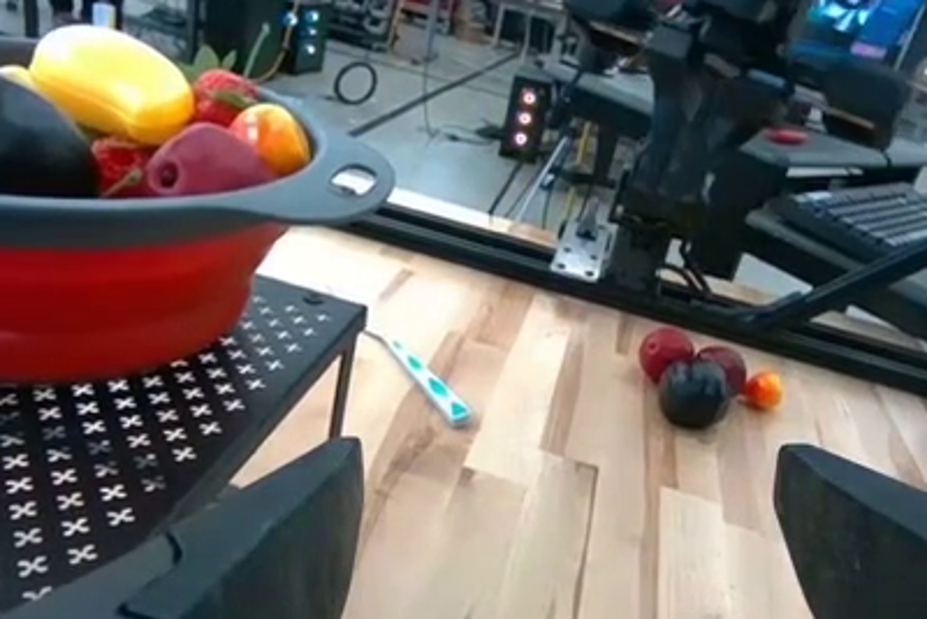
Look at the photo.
finger alignment to the strawberry at pixel column 119, row 156:
13.8 cm left / 2.8 cm up
end effector lateral offset to the small red fruit at pixel column 666, row 348:
9.8 cm right
measured fingertip distance to the red bowl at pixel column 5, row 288:
16.9 cm
